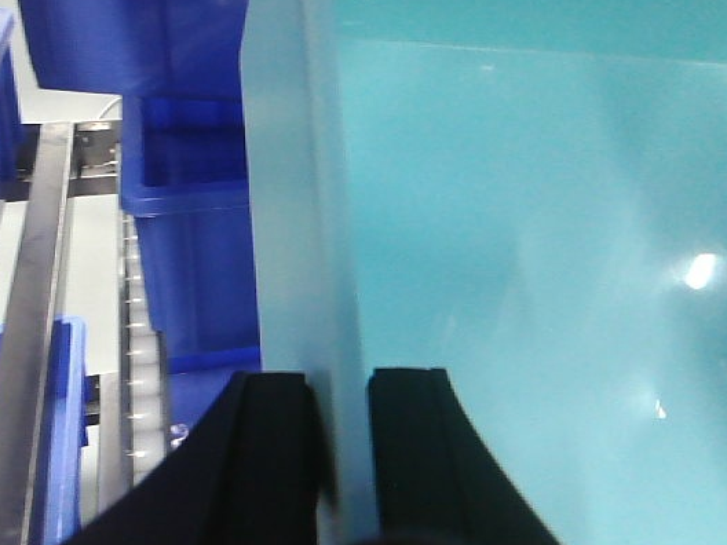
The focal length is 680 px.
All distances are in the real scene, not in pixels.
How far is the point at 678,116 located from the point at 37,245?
561 mm

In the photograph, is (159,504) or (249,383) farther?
(249,383)

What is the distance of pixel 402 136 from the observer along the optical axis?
0.224m

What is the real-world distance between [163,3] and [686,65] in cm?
39.9

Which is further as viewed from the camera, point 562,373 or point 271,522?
point 562,373

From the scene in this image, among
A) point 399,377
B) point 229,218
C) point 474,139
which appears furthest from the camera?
point 229,218

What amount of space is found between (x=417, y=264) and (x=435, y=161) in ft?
0.111

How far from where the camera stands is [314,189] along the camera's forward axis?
120 mm

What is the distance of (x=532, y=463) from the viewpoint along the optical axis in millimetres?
223

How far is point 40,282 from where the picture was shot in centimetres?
57.8

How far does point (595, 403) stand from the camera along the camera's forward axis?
0.737 feet

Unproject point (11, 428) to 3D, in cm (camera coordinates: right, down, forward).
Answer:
(-23.8, 10.6, 46.4)

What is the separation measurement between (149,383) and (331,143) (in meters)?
0.474

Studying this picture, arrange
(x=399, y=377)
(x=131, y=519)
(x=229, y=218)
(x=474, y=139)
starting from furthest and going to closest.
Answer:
(x=229, y=218) → (x=474, y=139) → (x=399, y=377) → (x=131, y=519)

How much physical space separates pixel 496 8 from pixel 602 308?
0.340 ft

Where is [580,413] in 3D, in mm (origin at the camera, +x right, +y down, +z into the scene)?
(68, 44, 224)

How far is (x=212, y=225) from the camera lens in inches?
19.56

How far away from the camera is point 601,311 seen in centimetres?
22.6

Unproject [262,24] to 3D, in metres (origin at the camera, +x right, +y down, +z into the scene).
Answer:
(-0.028, -0.068, 0.182)

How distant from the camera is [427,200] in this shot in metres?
0.220

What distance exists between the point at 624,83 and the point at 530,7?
0.044 metres

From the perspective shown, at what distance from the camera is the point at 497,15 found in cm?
22.4

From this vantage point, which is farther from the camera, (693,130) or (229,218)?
(229,218)
